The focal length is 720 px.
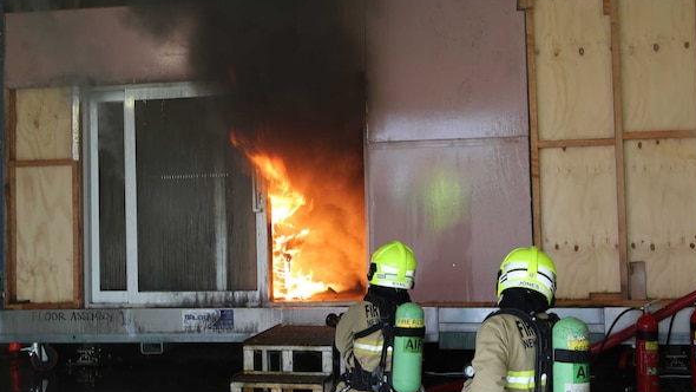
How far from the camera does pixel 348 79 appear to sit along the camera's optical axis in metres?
7.27

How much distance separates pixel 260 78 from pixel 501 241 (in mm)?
2983

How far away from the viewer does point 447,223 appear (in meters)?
7.08

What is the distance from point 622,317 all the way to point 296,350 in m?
3.05

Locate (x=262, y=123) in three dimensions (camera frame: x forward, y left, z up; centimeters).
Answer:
(759, 89, 76)

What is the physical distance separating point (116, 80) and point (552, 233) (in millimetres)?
4901

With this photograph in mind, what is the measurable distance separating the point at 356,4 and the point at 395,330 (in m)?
3.81

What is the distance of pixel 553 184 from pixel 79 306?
5.21 metres

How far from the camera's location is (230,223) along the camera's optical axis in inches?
305

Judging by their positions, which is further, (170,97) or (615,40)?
(170,97)

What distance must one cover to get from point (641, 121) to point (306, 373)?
3.96 meters

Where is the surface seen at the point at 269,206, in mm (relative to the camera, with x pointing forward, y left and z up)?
(7660, 822, -106)

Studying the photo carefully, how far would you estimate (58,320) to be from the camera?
25.9 ft

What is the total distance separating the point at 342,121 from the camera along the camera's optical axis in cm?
739

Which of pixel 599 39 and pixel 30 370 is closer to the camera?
pixel 599 39

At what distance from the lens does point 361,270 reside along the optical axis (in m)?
8.78

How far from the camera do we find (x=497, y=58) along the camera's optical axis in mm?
7000

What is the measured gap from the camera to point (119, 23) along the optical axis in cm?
793

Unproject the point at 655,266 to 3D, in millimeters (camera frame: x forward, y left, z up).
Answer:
(6655, -2944, -673)

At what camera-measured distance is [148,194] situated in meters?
8.00

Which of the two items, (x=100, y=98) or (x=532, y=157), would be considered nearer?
(x=532, y=157)
